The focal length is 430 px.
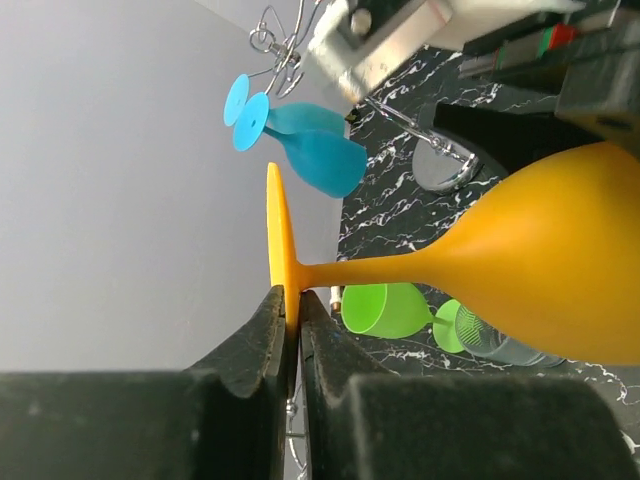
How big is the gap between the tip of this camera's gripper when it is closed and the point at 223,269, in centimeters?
63.2

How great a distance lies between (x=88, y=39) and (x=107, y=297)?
0.44 m

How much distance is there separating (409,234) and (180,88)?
0.49 m

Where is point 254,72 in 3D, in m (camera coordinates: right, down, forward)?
(-0.138, -0.351, 0.902)

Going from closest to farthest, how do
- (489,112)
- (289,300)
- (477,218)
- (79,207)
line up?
(289,300) → (477,218) → (489,112) → (79,207)

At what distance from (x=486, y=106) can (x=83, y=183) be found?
2.092 feet

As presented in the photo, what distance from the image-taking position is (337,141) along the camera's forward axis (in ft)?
1.91

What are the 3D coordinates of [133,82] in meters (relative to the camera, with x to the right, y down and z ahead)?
(-0.326, -0.275, 0.739)

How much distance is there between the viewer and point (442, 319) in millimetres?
603

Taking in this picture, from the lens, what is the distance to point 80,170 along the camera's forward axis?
25.84 inches

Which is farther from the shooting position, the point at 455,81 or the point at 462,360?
the point at 455,81

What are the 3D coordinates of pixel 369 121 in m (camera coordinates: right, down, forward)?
(0.107, -0.259, 0.955)

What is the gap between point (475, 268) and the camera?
0.475ft

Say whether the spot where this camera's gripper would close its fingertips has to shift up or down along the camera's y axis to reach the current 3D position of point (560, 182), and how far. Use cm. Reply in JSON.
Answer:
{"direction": "up", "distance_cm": 3.7}

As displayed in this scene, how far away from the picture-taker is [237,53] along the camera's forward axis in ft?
2.91

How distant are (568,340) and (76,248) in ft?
2.16

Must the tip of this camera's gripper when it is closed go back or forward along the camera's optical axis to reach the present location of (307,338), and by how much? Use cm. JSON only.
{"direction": "back", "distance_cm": 5.1}

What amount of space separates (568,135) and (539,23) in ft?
0.28

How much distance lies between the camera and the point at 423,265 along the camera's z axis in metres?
0.15

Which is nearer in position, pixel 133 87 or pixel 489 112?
pixel 489 112

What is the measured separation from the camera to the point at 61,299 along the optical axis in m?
0.60

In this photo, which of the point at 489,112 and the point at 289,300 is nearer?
the point at 289,300

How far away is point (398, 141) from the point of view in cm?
84.2

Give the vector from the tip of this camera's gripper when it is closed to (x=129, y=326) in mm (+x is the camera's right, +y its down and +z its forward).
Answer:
(-283, 114, 499)

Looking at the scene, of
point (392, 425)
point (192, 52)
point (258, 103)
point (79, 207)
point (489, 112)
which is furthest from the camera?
point (192, 52)

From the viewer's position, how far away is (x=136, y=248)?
2.232 ft

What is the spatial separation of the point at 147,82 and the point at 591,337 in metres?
0.80
